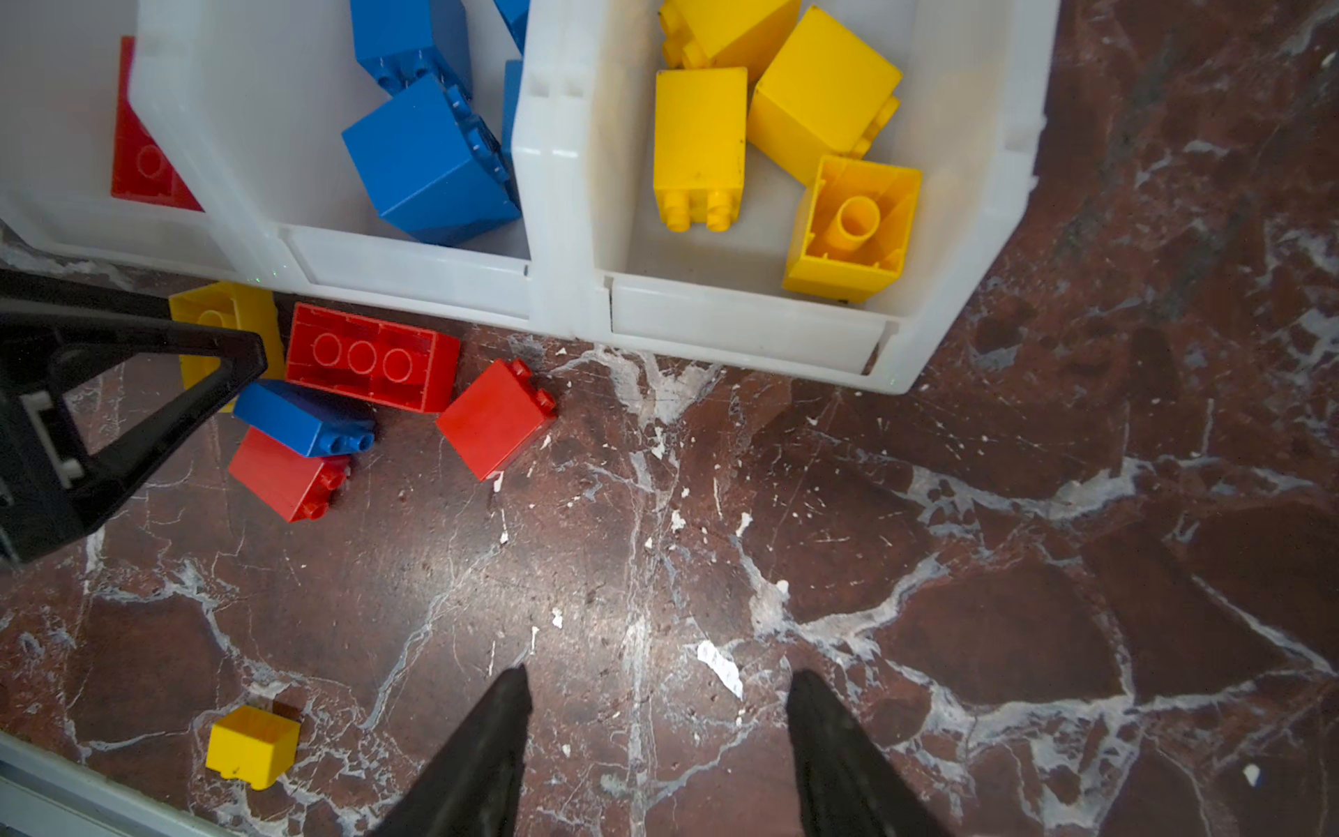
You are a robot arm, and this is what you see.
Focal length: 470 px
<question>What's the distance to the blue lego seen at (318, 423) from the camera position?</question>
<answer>7.4 inches</answer>
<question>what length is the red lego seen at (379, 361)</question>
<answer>2.7 inches</answer>
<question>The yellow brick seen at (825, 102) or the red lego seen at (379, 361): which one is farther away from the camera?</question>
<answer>The red lego</answer>
